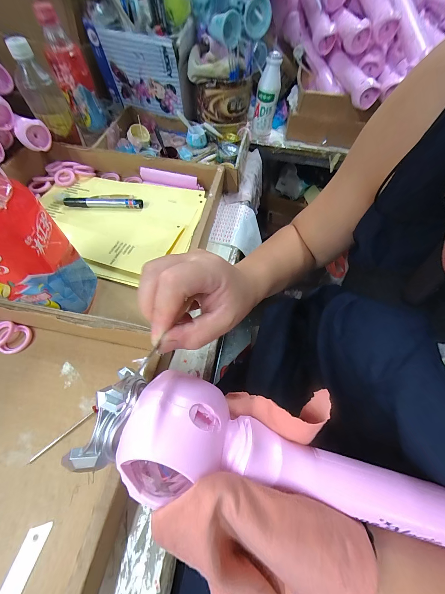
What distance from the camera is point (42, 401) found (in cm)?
27.2

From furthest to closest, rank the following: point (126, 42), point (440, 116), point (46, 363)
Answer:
1. point (126, 42)
2. point (46, 363)
3. point (440, 116)

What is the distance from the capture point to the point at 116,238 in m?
0.383

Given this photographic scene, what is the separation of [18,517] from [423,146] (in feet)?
1.479

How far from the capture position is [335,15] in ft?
1.753

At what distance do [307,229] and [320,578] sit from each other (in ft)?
1.014

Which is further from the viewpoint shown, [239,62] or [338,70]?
[338,70]

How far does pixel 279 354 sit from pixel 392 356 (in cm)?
16.2

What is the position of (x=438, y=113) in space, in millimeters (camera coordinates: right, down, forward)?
(139, -118, 153)

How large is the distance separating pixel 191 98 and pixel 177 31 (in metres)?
0.107

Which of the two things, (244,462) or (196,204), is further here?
(196,204)

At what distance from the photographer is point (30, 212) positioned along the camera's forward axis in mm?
219

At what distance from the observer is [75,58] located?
41.0 cm

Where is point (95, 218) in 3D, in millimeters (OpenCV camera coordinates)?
(-223, -137, 418)

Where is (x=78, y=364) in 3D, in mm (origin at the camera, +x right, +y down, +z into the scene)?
(-179, 83, 294)

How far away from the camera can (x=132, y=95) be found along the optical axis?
531mm

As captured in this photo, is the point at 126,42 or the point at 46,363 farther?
the point at 126,42

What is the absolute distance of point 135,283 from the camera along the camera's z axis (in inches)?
13.93

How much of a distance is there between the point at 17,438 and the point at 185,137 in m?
0.646

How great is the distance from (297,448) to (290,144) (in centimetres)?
65.3

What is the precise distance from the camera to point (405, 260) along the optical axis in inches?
7.39

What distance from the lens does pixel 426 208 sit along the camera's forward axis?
0.164 metres

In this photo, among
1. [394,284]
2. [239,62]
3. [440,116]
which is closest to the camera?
[440,116]
